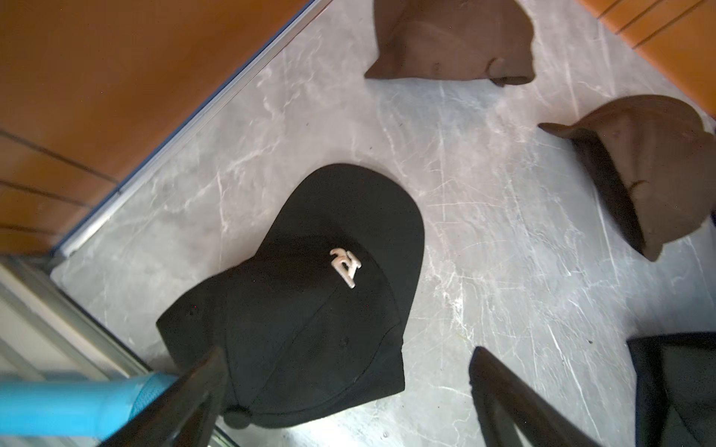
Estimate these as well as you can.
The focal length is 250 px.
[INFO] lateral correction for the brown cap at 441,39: right
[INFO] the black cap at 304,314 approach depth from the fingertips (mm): 62
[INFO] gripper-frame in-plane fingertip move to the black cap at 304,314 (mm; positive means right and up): [-31, -42]
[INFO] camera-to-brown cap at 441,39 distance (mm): 236
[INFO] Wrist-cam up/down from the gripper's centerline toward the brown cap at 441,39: up
